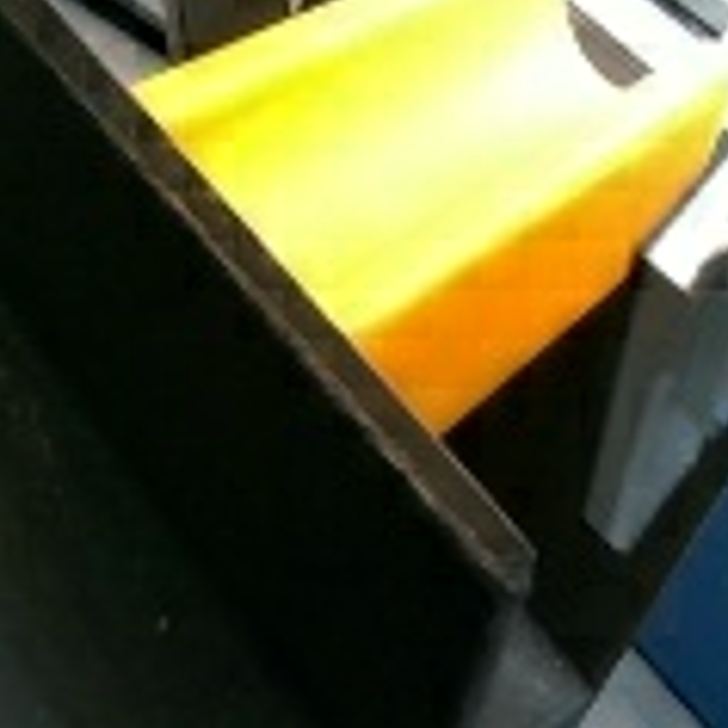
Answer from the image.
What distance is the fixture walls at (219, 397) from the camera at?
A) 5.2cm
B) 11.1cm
B
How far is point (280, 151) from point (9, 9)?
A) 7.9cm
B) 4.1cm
B
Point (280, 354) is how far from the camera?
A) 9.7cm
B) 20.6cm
A
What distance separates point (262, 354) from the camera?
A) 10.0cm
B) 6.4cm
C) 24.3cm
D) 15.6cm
A
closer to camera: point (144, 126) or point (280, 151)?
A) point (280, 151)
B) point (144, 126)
B
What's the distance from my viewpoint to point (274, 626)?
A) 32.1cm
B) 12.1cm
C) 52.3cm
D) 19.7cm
B
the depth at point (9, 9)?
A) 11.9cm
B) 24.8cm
A
